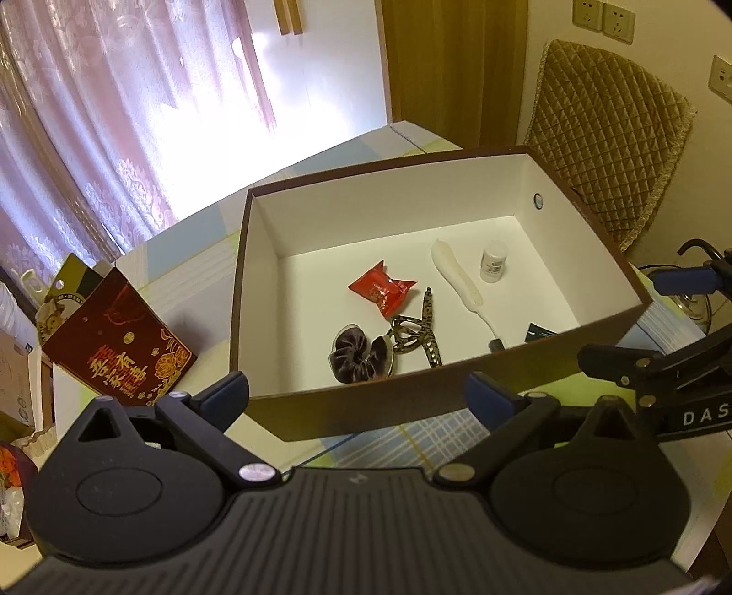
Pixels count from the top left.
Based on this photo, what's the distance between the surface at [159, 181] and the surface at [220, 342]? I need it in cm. 117.3 cm
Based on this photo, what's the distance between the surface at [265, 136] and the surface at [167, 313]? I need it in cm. 116.1 cm
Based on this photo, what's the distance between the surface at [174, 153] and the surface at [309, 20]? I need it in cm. 80.9 cm
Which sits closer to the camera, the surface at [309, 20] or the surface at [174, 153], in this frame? the surface at [309, 20]
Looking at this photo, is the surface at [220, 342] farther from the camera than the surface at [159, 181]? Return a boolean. false
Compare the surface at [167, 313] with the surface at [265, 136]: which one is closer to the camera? the surface at [167, 313]
